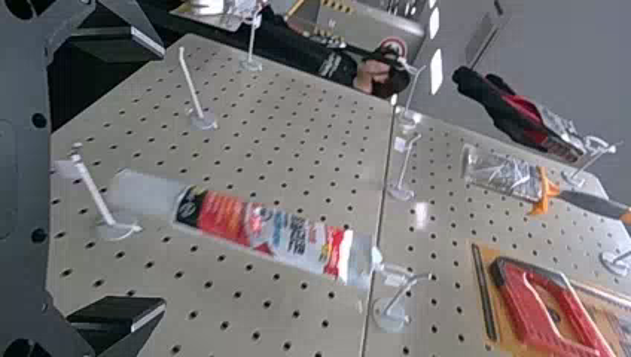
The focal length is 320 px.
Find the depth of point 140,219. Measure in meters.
About 0.326 m.

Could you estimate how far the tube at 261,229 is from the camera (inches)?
Roughly 9.5 in from the viewpoint.

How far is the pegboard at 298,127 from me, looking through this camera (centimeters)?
The depth is 48.2 cm.

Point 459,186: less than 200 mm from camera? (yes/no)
No.

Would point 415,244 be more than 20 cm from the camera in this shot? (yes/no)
Yes.

